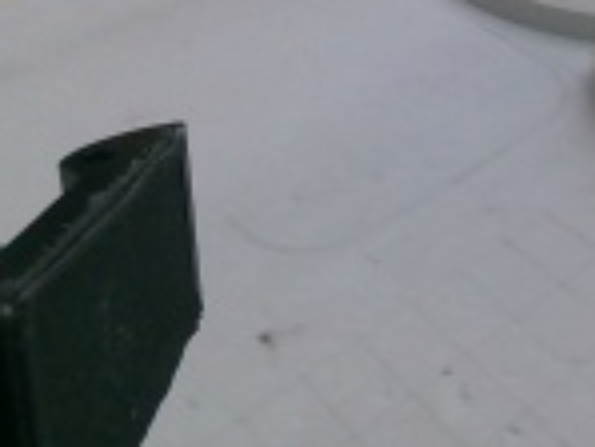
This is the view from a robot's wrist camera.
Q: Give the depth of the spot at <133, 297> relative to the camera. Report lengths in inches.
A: The depth is 3.5 in.
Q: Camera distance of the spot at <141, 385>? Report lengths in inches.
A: 3.5 in from the camera.
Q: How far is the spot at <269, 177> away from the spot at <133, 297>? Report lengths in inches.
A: About 8.6 in, straight-line.
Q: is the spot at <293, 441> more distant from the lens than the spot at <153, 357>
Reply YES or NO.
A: YES
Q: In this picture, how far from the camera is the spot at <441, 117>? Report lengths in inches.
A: Its depth is about 12.6 in.
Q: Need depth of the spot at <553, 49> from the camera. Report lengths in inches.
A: It's about 13.6 in away.
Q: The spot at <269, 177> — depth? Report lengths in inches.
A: Around 12.1 in.
